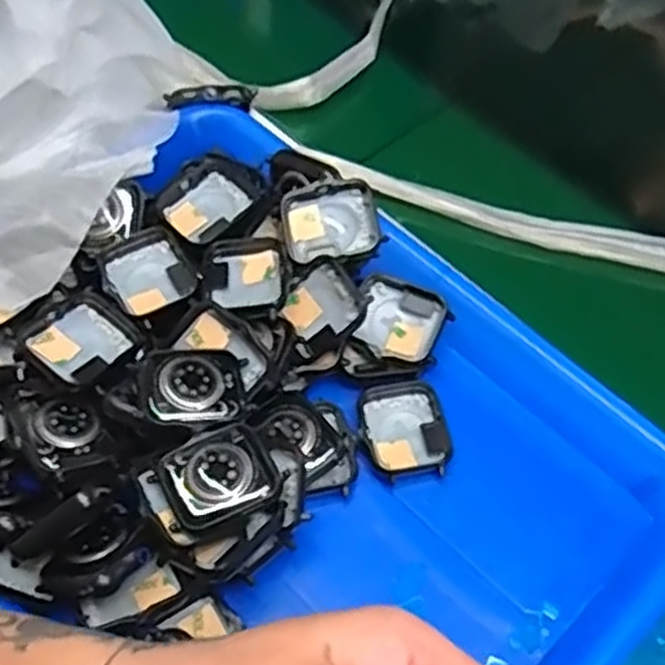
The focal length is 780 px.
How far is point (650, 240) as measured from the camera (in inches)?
16.82

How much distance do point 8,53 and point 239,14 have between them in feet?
2.373

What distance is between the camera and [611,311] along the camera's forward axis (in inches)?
17.07

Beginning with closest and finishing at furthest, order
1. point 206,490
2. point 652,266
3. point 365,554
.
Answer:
1. point 206,490
2. point 365,554
3. point 652,266

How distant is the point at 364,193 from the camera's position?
0.373 m

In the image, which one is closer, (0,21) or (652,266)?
(0,21)

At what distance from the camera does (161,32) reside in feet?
1.463

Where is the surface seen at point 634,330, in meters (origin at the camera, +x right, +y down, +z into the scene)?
(0.164, 0.001, 0.431)

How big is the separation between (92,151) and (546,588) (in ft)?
0.971

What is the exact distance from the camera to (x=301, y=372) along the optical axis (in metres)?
0.357

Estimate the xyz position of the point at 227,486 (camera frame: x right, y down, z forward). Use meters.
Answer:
(-0.040, 0.059, 0.291)

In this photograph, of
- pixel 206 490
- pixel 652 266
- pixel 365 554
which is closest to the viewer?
pixel 206 490

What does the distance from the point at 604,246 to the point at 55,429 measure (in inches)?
11.56

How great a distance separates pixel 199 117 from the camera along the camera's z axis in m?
0.427

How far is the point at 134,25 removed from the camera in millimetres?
426

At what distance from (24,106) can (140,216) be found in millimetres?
76

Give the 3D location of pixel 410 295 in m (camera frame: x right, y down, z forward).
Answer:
(0.037, -0.015, 0.378)

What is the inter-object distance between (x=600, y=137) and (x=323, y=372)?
1.331 m

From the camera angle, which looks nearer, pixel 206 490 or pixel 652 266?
pixel 206 490

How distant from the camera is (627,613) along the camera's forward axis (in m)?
0.289

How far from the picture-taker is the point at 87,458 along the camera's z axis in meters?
0.306

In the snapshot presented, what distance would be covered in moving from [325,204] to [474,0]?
0.599 m
